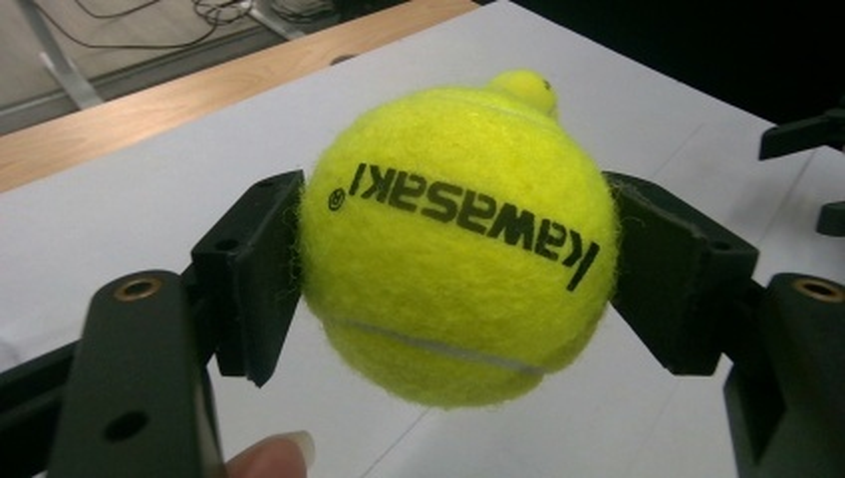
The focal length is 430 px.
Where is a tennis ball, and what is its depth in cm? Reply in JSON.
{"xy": [459, 214], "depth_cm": 7.7}
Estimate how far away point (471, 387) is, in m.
0.087
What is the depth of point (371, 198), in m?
0.081
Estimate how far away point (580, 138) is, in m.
0.397
